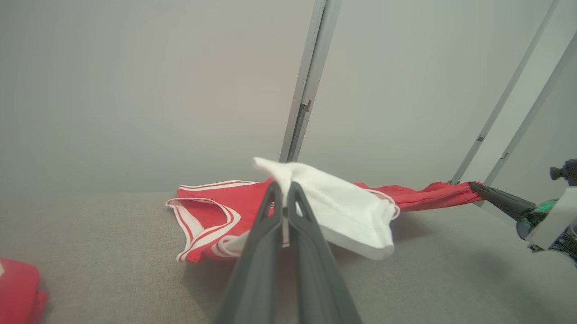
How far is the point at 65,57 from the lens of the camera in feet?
1.283

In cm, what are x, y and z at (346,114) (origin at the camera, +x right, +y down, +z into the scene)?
(18.6, -18.5, 71.5)

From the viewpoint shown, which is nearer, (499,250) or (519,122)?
(499,250)

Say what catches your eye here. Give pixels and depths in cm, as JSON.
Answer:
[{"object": "striped armhole", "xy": [198, 216], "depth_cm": 29.2}]

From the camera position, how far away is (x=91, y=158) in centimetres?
48.3

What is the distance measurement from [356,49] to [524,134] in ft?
3.005

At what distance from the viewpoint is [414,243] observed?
1.212 ft

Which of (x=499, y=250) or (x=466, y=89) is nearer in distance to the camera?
(x=499, y=250)

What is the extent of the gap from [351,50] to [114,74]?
1.917ft

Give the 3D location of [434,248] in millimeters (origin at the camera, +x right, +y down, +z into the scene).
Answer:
(249, 132, 372)

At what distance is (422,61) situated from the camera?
730mm

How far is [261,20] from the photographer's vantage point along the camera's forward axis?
1.644 ft

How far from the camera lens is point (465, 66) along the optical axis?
0.809 m

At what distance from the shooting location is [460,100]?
0.880m

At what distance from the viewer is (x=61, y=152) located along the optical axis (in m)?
0.455

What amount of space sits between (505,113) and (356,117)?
0.809 metres

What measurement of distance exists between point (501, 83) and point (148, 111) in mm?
1350

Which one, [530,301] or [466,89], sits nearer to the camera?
[530,301]
